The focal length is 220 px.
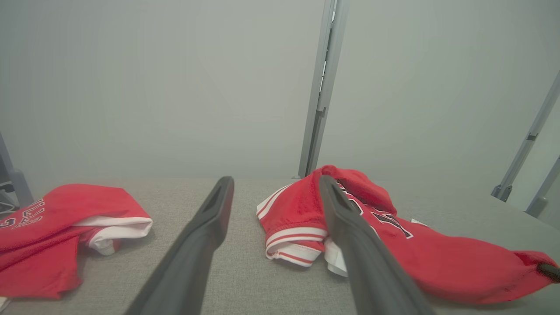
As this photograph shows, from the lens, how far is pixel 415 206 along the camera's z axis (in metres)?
0.43

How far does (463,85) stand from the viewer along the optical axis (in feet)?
2.52

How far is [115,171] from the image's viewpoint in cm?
70.0

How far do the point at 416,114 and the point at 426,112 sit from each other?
41 millimetres

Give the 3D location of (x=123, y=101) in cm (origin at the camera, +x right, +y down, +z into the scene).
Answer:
(-45.0, -14.3, 62.7)

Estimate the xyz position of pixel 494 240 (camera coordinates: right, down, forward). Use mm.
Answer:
(370, 153, 347)

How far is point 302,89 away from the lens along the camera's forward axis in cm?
69.8

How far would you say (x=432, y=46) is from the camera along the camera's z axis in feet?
2.31

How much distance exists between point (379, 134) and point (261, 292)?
0.73m

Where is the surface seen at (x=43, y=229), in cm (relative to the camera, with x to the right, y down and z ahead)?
(-25.2, 8.5, 22.1)

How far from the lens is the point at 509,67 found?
0.76 meters

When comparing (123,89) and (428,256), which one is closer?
(428,256)

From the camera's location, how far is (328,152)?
2.650 ft

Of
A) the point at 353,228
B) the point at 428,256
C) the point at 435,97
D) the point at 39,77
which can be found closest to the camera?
the point at 353,228

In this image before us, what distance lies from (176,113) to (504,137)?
1.28 m

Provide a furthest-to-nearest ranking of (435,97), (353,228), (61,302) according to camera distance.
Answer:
(435,97)
(61,302)
(353,228)

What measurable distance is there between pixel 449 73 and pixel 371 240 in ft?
3.09

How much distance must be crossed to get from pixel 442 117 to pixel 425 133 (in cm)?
8.3

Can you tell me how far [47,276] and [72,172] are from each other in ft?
2.13

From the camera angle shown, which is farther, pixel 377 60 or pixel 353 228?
pixel 377 60

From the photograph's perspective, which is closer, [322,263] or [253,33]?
[322,263]

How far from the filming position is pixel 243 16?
0.60 metres

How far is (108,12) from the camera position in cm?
53.8
